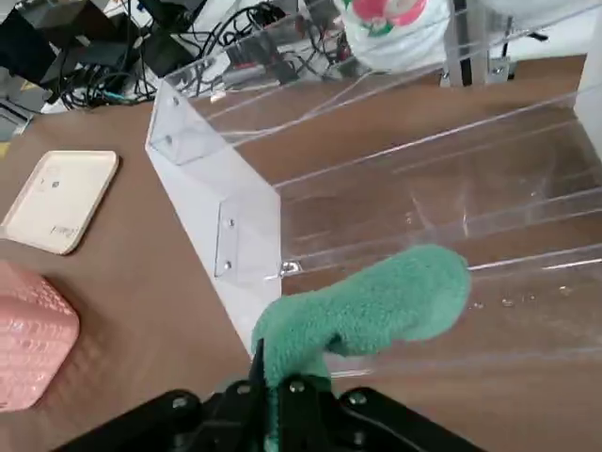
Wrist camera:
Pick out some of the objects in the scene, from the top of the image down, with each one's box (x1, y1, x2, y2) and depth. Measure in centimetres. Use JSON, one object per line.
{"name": "white plastic bag", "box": [334, 0, 450, 73], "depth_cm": 22.1}
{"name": "black cable bundle", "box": [199, 2, 286, 57], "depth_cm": 61.5}
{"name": "black cable bundle", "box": [283, 19, 347, 80], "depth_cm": 25.9}
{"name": "black power adapter", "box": [141, 29, 195, 77], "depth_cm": 77.4}
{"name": "beige plastic tray", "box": [2, 151, 119, 254], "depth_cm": 73.7}
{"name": "pink plastic basket", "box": [0, 261, 79, 412], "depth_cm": 49.3}

